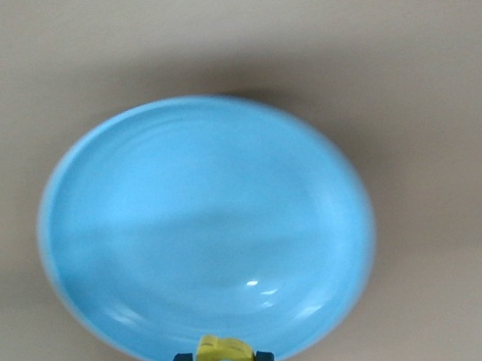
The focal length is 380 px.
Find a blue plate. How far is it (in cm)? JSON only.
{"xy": [200, 216], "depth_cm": 24.2}
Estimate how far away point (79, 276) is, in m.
0.25
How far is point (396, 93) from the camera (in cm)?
21.3
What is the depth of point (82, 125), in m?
0.21
